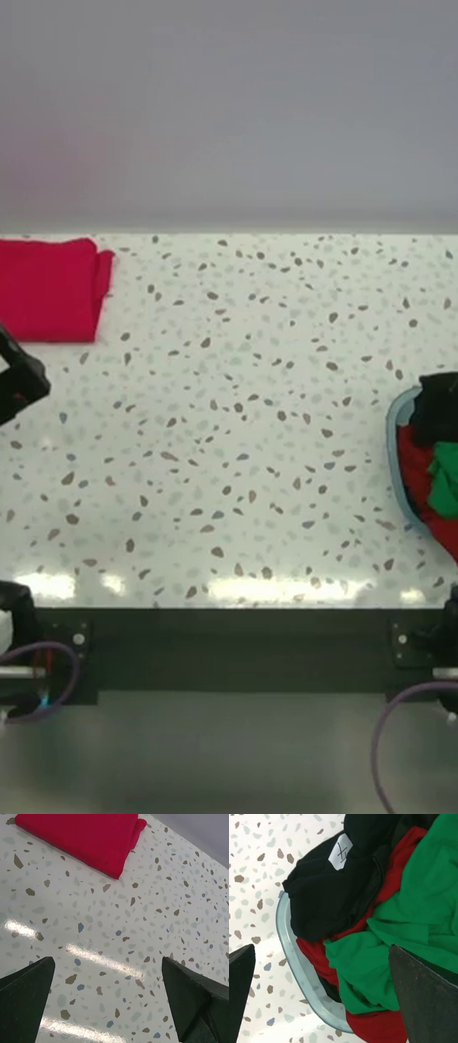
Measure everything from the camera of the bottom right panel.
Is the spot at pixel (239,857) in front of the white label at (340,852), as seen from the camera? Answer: No
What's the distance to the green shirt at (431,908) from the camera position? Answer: Around 29.5 cm.
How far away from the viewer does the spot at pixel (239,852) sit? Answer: 44.4 cm, roughly.
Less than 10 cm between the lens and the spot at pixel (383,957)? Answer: No
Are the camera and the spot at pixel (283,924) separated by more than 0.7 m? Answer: No
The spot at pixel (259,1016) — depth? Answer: Close to 43.0 cm.
